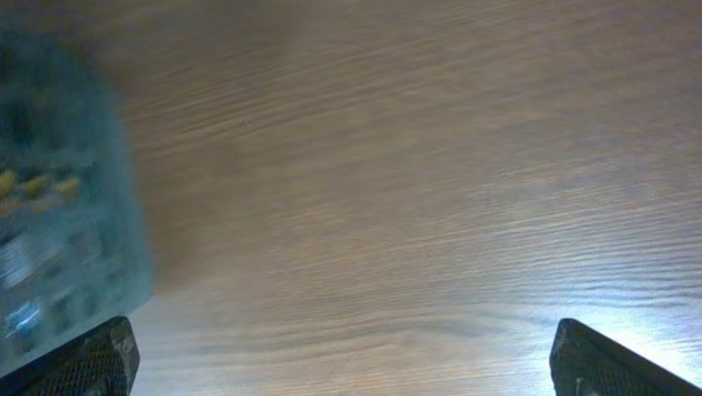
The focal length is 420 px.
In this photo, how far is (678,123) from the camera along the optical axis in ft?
0.829

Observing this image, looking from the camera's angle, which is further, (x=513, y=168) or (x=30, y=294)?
(x=513, y=168)

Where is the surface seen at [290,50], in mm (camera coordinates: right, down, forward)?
(-42, -103, 289)

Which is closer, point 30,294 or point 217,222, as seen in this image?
point 30,294

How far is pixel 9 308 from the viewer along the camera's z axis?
195mm

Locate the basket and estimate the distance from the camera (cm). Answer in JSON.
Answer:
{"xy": [26, 239], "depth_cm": 20.9}

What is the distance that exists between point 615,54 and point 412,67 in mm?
123

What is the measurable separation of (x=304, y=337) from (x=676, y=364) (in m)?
0.242

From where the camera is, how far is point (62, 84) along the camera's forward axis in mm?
263

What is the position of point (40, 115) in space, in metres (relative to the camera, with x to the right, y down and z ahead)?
(-0.179, -0.047, 0.235)

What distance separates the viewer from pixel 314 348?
0.308 metres

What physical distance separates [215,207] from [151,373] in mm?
148

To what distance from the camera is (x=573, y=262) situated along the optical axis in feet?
0.889

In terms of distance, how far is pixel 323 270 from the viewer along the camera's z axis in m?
0.301

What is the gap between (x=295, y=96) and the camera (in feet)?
0.958

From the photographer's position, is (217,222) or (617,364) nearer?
(617,364)

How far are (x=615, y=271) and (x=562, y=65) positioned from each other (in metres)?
0.135

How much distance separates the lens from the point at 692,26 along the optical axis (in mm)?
246
